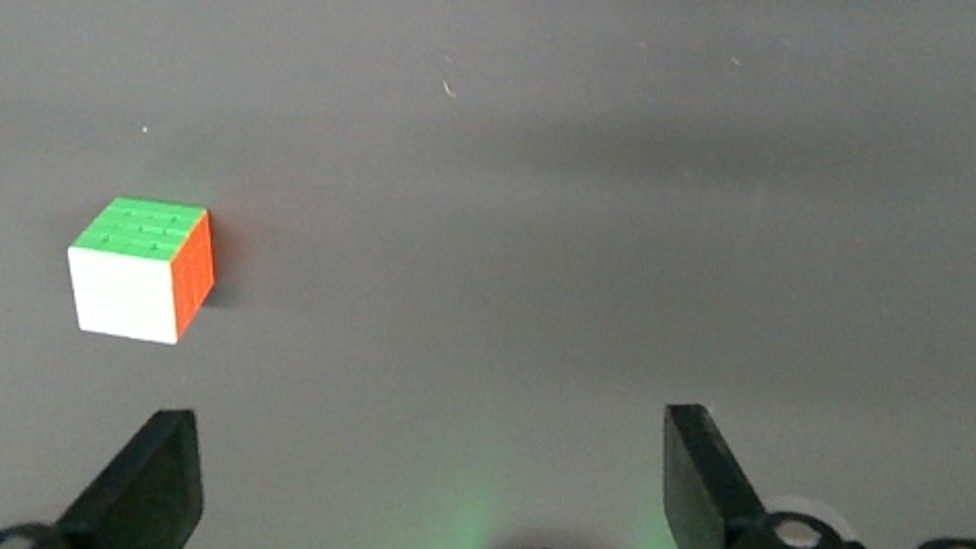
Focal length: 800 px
camera depth of the cube at column 141, row 263:
450 mm
the cube at column 141, row 263 width across:
85 mm
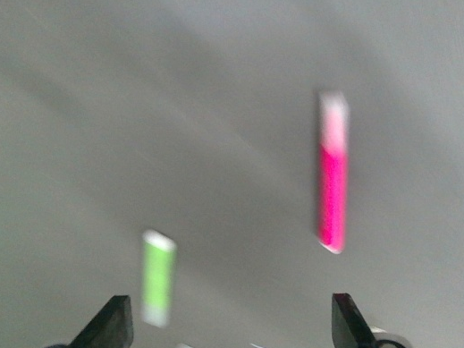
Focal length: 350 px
camera depth of the pink marker at column 334, row 110:
239 mm
the pink marker at column 334, row 110 width across:
20 mm
